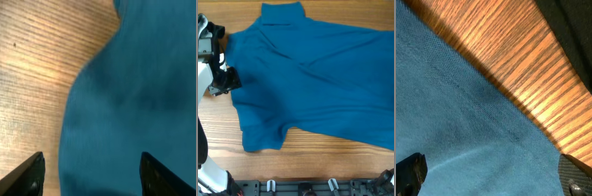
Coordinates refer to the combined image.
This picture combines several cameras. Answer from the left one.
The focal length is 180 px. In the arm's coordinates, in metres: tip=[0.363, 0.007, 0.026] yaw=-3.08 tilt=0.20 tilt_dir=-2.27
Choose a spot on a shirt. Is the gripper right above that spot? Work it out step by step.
Shirt: pixel (175, 81)
Spot straight below the gripper: (85, 126)
Gap right in the image: about 0.068 m
Gap up in the image: about 0.033 m
Image right, in the arm's axes = (cos(yaw), sin(yaw)) = (cos(-3.08), sin(-3.08)) = (-0.998, -0.062)
Image up, in the arm's axes = (-sin(yaw), cos(yaw)) = (0.062, -0.998)
Move = gap right * image right + gap up * image up = 0.068 * (-0.998, -0.062) + 0.033 * (0.062, -0.998) = (-0.066, -0.037) m
New position = tip + move = (0.363, 0.007) + (-0.066, -0.037) = (0.297, -0.030) m
Distance to move = sqrt((-0.066)^2 + (-0.037)^2) = 0.076 m
Lined up (within 0.02 m)? 0.076 >= 0.02, so no
